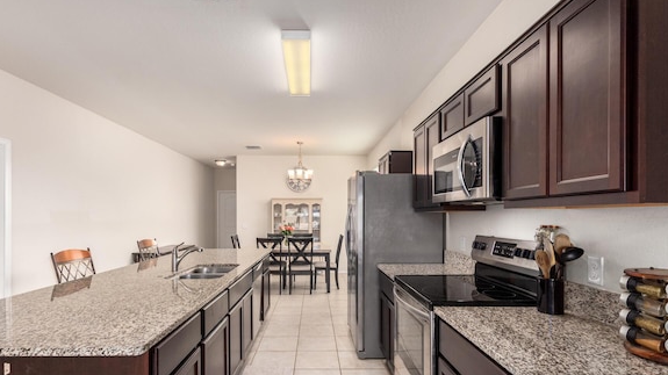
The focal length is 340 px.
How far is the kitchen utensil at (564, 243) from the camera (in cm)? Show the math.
Opposite edges: (553, 247), (569, 237)
Physical span ≈ 8.5 cm
Span in the image = √((569 - 553)² + (247 - 237)²) = 19 px
Depth = focal length × physical span / span in the image = 340 × 8.5 / 19 = 152.1 cm
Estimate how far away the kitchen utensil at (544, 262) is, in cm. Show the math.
Opposite edges: (539, 249), (549, 278)
Physical span ≈ 13.4 cm
Span in the image = √((549 - 539)² + (278 - 249)²) = 31 px
Depth = focal length × physical span / span in the image = 340 × 13.4 / 31 = 147.0 cm
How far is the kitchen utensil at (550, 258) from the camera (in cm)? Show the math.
Opposite edges: (546, 238), (550, 278)
Physical span ≈ 17.6 cm
Span in the image = √((550 - 546)² + (278 - 238)²) = 40 px
Depth = focal length × physical span / span in the image = 340 × 17.6 / 40 = 149.6 cm
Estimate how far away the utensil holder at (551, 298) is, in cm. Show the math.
Opposite edges: (551, 278), (551, 315)
Physical span ≈ 15.9 cm
Span in the image = 315 - 278 = 37 px
Depth = focal length × physical span / span in the image = 340 × 15.9 / 37 = 146.1 cm
